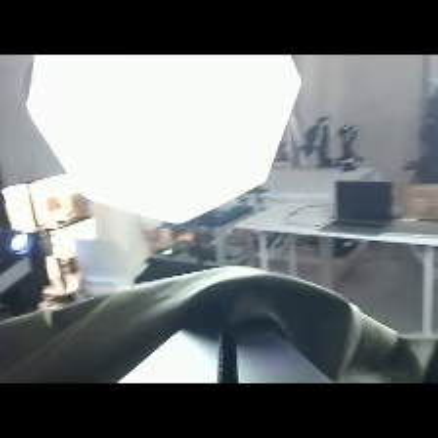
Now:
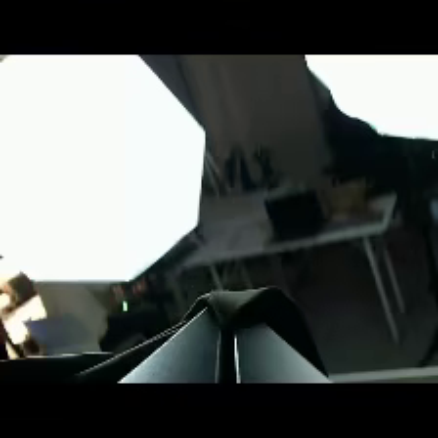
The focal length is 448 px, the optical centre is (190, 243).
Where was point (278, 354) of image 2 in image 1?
on the gripper
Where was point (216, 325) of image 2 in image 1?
on the gripper
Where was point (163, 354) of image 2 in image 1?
on the gripper
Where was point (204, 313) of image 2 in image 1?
on the gripper
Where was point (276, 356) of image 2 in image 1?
on the gripper
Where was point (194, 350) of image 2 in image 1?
on the gripper
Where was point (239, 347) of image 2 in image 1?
on the gripper
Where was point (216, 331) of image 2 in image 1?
on the gripper
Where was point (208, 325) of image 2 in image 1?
on the gripper
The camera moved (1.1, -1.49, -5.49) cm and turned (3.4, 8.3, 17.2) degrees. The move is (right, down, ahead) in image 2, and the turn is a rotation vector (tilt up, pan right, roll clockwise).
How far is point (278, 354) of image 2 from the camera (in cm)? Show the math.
Same point in image 1: it moves with the camera, so can't triangulate
Depth by eye ≈ 11.7 cm
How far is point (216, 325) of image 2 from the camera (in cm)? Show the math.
Same point in image 1: it moves with the camera, so can't triangulate
Depth by eye ≈ 13.8 cm
